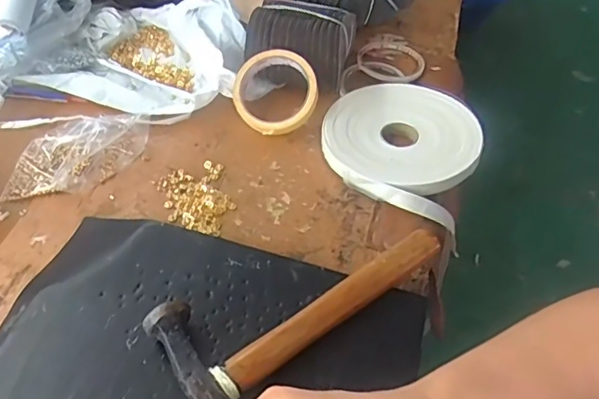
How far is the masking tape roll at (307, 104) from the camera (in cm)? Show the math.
Edge pixels: (232, 92), (318, 92)
True size ~ 9.7 cm
Apparent size = 318 - 232 = 86 px
Focal length ~ 530 px
Depth = focal length * true size / apparent size = 530 * 9.7 / 86 = 59.8 cm
